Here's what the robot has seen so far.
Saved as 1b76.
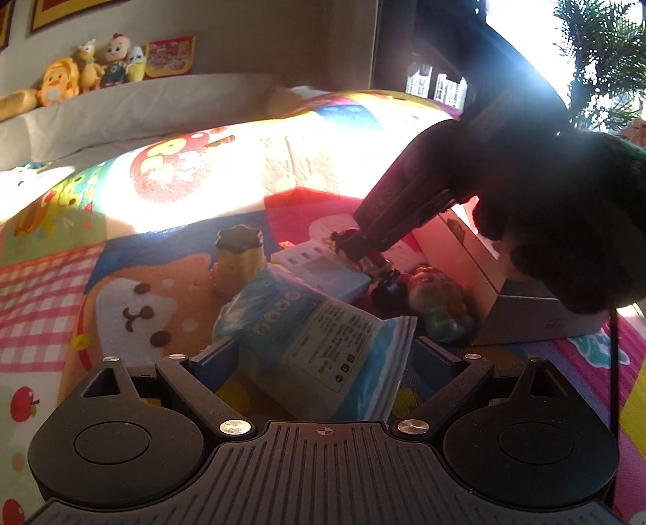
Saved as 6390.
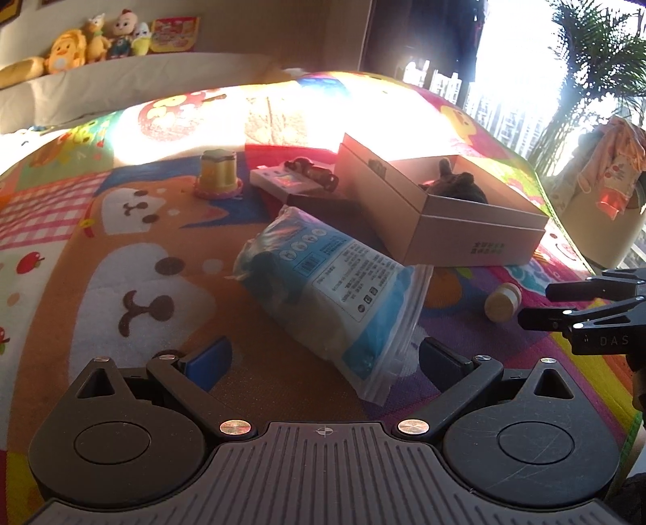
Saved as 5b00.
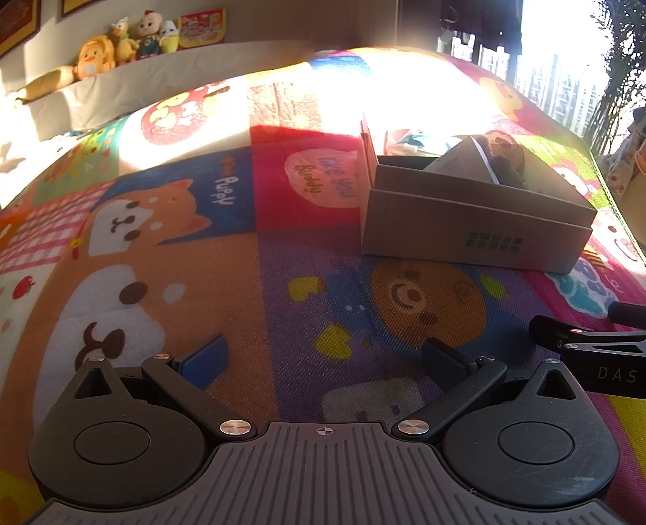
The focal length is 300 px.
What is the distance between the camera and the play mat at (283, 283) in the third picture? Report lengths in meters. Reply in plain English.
About 0.194 metres from the camera.
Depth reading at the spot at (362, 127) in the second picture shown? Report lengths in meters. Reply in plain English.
About 0.474 metres.
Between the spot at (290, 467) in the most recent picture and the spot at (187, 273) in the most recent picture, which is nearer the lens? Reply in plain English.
The spot at (290, 467) in the most recent picture is nearer.
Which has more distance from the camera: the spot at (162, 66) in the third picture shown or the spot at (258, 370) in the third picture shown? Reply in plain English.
Looks like the spot at (162, 66) in the third picture shown.
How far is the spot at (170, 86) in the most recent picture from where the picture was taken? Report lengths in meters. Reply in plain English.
I'd estimate 1.104 metres.
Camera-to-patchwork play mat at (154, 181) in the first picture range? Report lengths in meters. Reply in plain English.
I'd estimate 0.318 metres.
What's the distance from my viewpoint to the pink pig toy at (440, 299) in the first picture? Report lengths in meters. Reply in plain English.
The camera is 0.215 metres from the pink pig toy at (440, 299) in the first picture.
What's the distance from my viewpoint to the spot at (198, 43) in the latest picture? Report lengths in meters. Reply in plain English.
1.138 metres from the camera.
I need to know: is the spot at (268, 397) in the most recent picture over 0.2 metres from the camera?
No.
